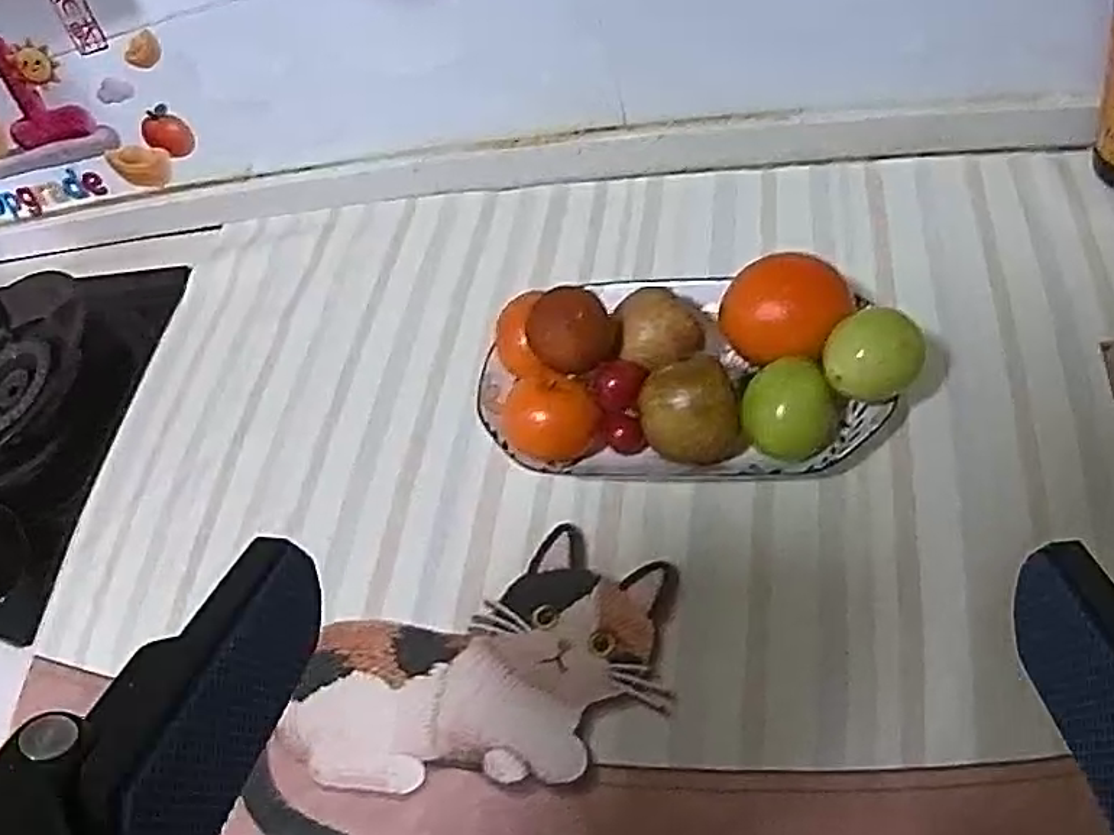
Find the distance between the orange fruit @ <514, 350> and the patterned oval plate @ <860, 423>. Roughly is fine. 225 millimetres
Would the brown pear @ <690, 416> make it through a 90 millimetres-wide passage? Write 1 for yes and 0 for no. 1
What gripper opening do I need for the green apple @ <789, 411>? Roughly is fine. 54 millimetres
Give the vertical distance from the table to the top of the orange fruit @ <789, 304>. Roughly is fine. 79 millimetres
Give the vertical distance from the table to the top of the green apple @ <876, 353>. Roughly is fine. 77 millimetres
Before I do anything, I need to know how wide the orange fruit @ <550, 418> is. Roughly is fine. 63 millimetres
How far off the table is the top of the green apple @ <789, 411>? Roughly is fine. 60 millimetres
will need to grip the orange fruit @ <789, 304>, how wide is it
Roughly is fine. 67 millimetres
